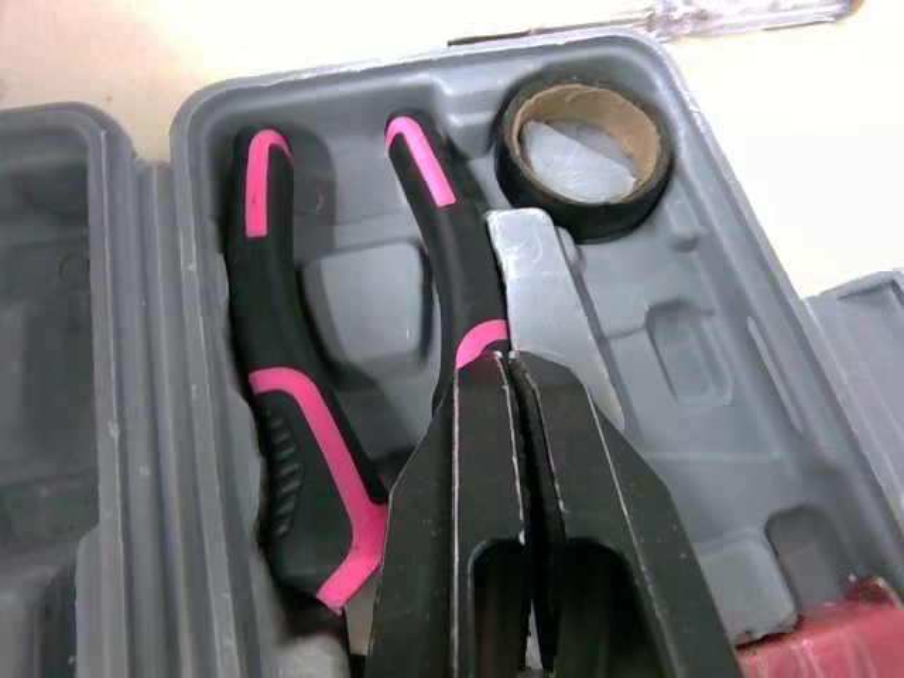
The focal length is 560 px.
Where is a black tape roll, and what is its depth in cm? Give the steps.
Position in the image: (595, 102)
Endpoints: (505, 112), (659, 196)
Span in the image = √((659 - 505)² + (196 - 112)²) = 175 px
Real span ≈ 3.9 cm
Distance = focal length × real span / span in the image = 560 × 3.9 / 175 = 12.5 cm
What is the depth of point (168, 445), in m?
0.090
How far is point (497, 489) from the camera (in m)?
0.061
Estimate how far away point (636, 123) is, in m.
0.130
